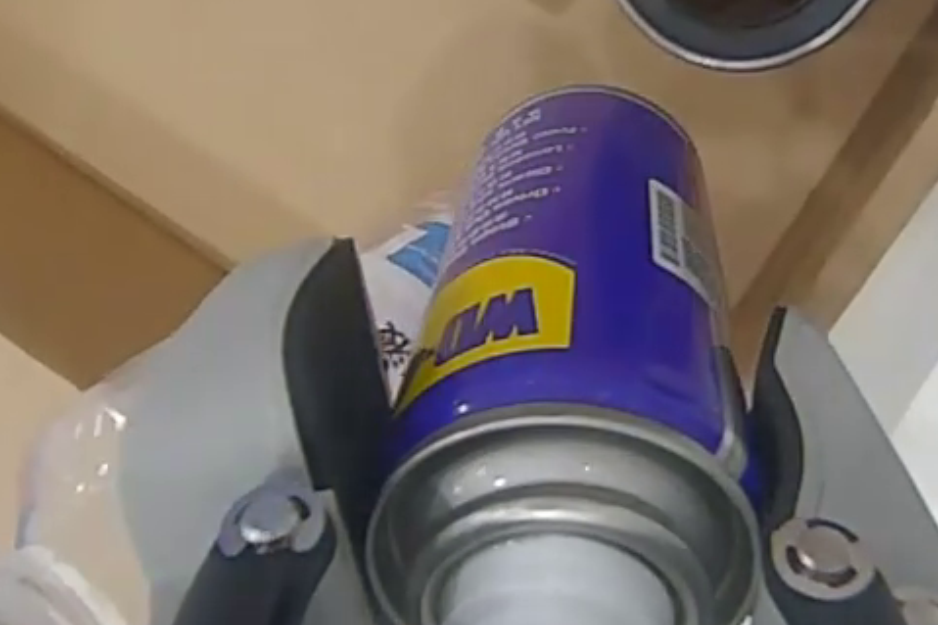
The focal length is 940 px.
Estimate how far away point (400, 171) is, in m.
0.27
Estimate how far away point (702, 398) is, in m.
0.11
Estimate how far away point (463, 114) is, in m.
0.26
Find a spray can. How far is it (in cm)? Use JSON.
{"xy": [564, 537], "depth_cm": 9.8}
